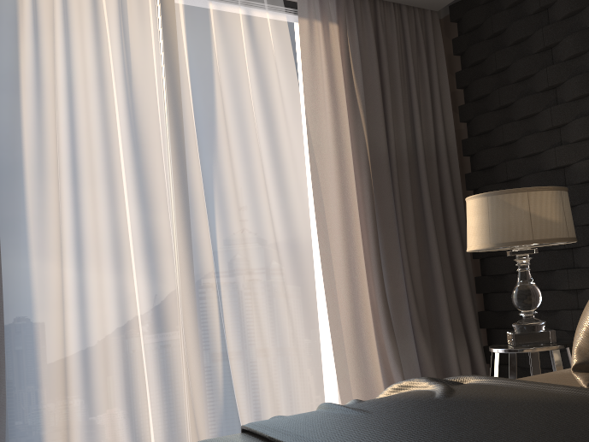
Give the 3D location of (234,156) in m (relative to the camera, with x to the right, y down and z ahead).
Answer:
(-0.28, -0.31, 3.75)

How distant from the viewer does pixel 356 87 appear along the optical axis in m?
4.05

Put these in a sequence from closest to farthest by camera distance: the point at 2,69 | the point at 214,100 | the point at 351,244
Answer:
the point at 2,69, the point at 214,100, the point at 351,244

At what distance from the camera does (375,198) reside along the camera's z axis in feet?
13.3

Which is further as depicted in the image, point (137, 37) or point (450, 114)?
point (450, 114)

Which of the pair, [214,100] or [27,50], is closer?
[27,50]

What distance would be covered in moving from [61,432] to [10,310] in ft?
1.70

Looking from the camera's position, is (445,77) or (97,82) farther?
(445,77)

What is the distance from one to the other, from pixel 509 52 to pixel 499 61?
0.07 metres

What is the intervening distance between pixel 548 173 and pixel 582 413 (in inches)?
95.7

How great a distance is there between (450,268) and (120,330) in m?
1.82

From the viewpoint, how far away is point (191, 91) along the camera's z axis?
11.9 ft

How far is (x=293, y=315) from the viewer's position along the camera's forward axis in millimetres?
3811

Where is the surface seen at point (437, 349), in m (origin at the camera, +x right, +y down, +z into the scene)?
(0.78, 0.71, 4.09)

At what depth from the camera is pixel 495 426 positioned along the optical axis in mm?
1356

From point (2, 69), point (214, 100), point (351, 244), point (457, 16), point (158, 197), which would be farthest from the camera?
point (457, 16)

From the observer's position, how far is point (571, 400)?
149 centimetres

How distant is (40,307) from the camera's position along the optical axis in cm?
319

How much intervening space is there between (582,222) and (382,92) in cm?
140

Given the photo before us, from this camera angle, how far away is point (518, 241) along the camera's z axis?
2848 mm

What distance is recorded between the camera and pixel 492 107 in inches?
158

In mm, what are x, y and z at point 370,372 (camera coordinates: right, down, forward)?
(387, 776, 3835)

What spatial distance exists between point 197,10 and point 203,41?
15 centimetres
